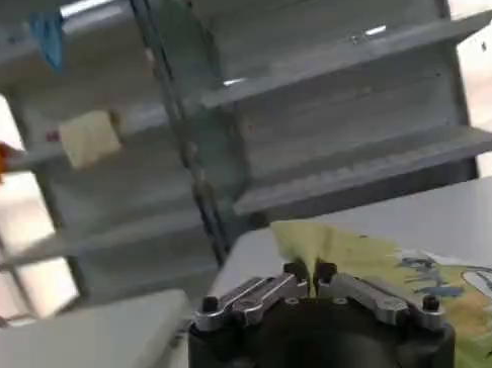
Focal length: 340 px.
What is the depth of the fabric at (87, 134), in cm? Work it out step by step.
Actual size ~ 15.8 cm
Edge pixels: (80, 116), (98, 161)
Apparent size = sqrt((98 - 80)**2 + (161 - 116)**2) = 48 px
Depth = focal length * actual size / apparent size = 340 * 15.8 / 48 = 111.9 cm
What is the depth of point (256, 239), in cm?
59.4
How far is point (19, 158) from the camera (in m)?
1.175
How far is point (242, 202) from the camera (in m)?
1.131
